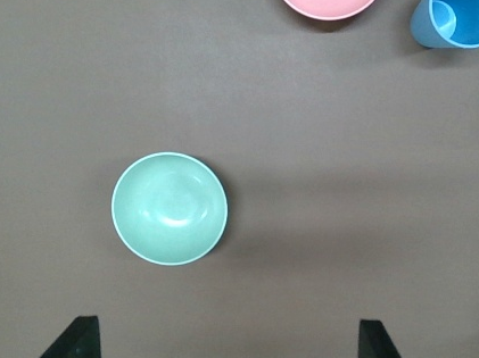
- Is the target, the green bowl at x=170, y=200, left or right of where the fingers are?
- For the green bowl at x=170, y=200, it's left.
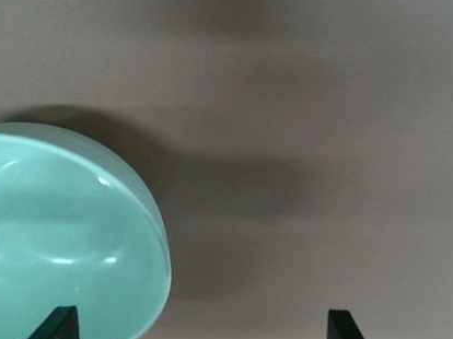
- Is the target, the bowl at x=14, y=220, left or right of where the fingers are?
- For the bowl at x=14, y=220, it's left.
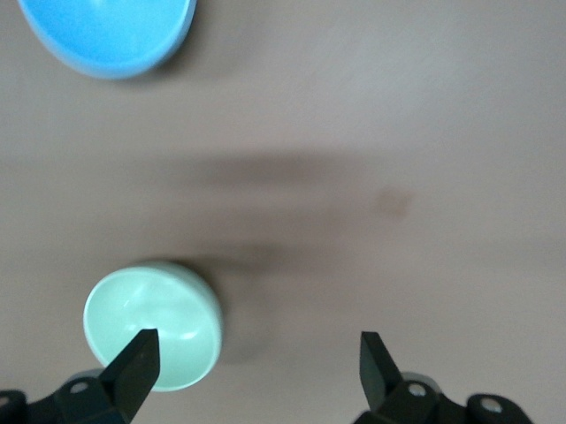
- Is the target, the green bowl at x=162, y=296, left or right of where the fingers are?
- For the green bowl at x=162, y=296, it's left.
